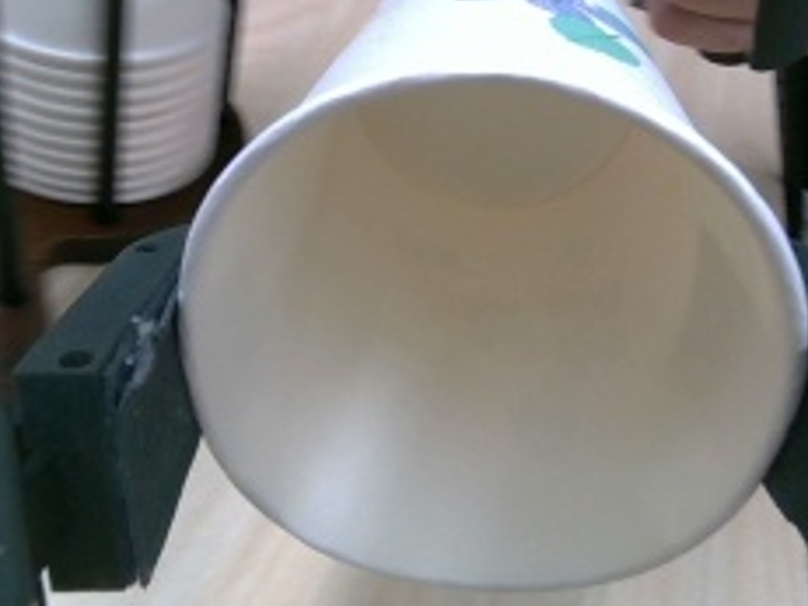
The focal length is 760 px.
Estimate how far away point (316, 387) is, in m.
0.096
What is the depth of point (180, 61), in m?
0.207
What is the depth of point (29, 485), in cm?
6.6
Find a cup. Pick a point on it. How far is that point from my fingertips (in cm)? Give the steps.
Where the fingertips would meet: pixel (454, 268), depth ≈ 11.2 cm
Cup: pixel (494, 303), depth ≈ 12.1 cm
Forward = object depth - fingertip depth = 12.1 - 11.2 = 0.9 cm
Right of the fingertips ≈ 0.7 cm
Down from the fingertips ≈ 0.6 cm
Straight-line distance = sqrt(forward^2 + right^2 + down^2) = sqrt(0.9^2 + 0.7^2 + 0.6^2) = 1.3 cm
